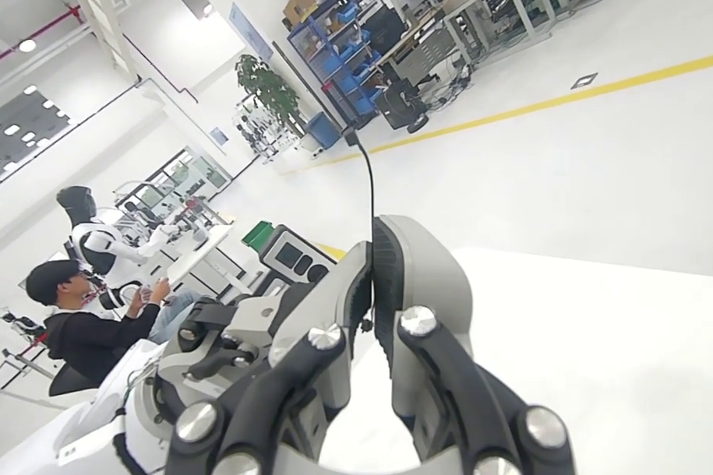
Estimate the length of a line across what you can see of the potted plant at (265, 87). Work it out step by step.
Real span ~ 123.4 cm
Edges: (238, 60), (302, 122)
Span in the image = sqrt((302 - 238)**2 + (122 - 60)**2) = 89 px
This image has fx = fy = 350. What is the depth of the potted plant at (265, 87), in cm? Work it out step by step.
Depth = focal length * real span / span in the image = 350 * 123.4 / 89 = 485.3 cm
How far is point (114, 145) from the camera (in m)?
5.411
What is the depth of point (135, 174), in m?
5.554
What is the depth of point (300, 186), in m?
4.522
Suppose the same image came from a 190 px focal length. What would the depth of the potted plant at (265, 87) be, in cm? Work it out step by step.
Depth = focal length * real span / span in the image = 190 * 123.4 / 89 = 263.4 cm
